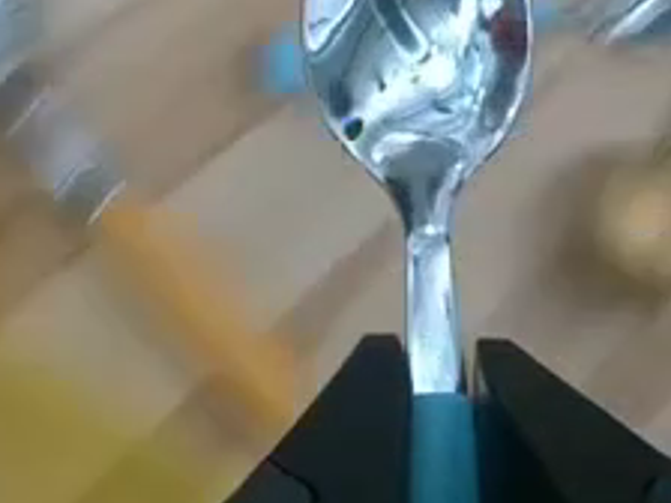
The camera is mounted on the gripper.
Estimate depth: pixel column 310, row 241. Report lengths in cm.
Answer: About 25.7 cm.
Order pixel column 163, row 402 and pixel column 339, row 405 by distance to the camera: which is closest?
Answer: Pixel column 339, row 405.
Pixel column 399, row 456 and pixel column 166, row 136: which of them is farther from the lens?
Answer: Pixel column 166, row 136.
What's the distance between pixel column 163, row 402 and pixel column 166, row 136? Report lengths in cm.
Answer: About 6.6 cm.
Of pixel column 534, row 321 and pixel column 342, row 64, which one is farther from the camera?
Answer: Pixel column 534, row 321.
